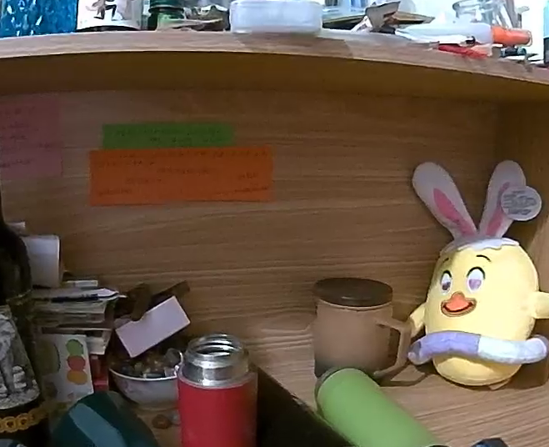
Input: From this vantage point, how far off is pixel (306,173), in mm? No need to be exact. Leave out the unit.
Output: 608
Input: Tell me the distance from the viewpoint to pixel (250,42). Measure in mm. No need to be exact. Leave out the unit.
Output: 351
Input: Need depth of the green tumbler at (384,439) from the camera. Measure in mm. No need to be exact. Leave out the unit.
Output: 369
Input: Next, the distance between the green tumbler at (384,439) and the shelf at (217,56). Measure in mm. No need to be exact. Leave out the unit.
Output: 320
Input: The beige lidded mug at (352,327) is how far from the red flask at (217,419), in mm? No need to be exact. Leave out the unit.
Output: 240
Input: What depth does the camera see the red flask at (217,419) at, in mm? No need to be exact. Leave out the unit.
Output: 351
Input: The shelf at (217,56) is less than 260 millimetres from camera, true?
Output: No.
Input: what depth is the beige lidded mug at (352,327) at
Measure in mm. No need to be exact. Leave out the unit.
Output: 552
